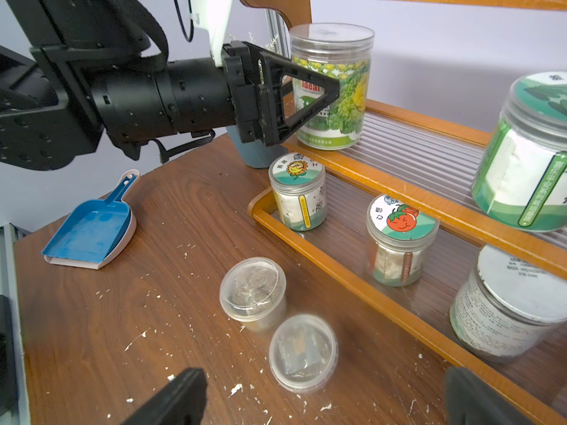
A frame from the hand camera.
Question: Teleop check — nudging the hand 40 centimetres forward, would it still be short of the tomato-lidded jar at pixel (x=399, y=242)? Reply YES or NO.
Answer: NO

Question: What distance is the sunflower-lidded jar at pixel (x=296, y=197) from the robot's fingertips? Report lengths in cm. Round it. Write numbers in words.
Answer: Thirty-one centimetres

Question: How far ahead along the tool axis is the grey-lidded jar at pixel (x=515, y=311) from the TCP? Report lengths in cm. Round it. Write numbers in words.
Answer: Eleven centimetres

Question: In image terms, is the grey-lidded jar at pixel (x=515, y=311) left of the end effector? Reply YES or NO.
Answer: NO

